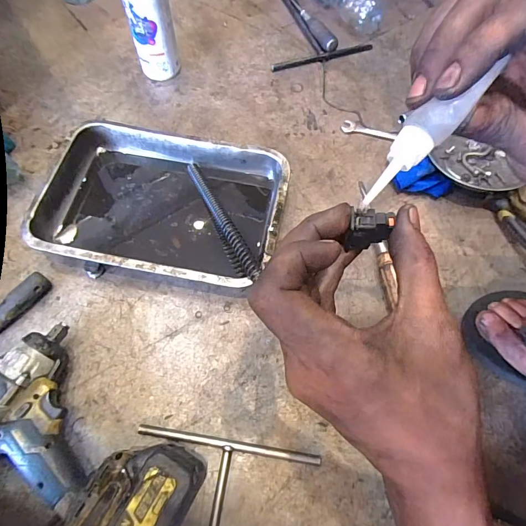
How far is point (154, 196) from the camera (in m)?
0.456
